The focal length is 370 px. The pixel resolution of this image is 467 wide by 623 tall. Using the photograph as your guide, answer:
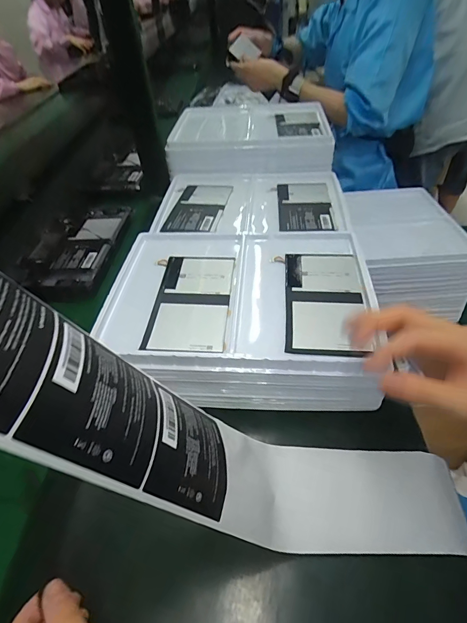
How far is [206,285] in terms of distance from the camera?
0.479 metres

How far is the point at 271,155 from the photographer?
2.352 feet

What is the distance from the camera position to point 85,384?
0.196 m

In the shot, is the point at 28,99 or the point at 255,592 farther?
the point at 28,99

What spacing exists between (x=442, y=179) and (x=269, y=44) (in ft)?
2.919

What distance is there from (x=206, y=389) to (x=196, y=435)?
0.145 meters

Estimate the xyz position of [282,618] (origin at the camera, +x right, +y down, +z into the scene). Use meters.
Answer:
(0.039, 0.243, 0.295)

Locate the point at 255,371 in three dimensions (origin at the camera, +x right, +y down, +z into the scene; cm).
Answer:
(2.3, 6.2, 38.7)

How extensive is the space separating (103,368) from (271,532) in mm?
208

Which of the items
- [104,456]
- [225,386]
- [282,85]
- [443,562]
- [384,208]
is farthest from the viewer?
[282,85]

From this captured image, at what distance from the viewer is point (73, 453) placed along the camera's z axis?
182mm

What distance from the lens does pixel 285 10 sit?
159.5cm

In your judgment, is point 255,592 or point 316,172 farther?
point 316,172

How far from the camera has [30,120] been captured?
1678 mm

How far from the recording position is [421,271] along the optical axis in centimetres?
71.8

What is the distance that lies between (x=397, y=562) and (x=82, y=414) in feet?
0.968

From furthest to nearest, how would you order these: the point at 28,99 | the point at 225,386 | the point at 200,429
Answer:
the point at 28,99 → the point at 225,386 → the point at 200,429

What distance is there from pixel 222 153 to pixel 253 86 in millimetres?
439

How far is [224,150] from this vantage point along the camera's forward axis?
2.343ft

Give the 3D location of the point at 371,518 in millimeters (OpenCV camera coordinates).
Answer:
(123, 185, 333)

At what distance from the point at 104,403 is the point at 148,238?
38.9cm

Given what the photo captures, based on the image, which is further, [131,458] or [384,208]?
[384,208]

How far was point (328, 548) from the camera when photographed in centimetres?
31.8
